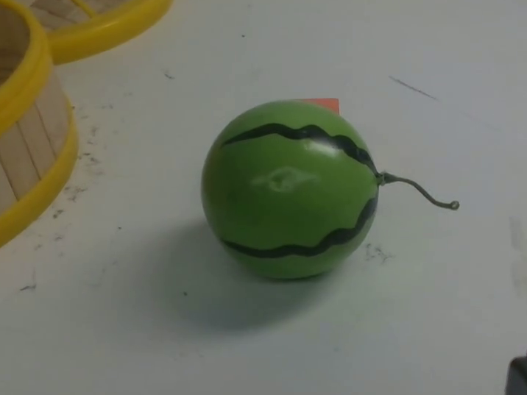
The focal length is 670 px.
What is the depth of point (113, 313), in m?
0.296
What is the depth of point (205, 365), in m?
0.271
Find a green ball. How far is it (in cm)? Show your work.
Pixel: (288, 190)
Endpoints: (278, 100), (352, 252)
Size in pixels = sqrt((352 - 278)^2 + (252 - 100)^2) = 169 px
Physical size ≈ 7.0 cm
Depth = focal length * physical size / size in pixels = 670 * 7.0 / 169 = 27.8 cm
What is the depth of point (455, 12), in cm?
49.3
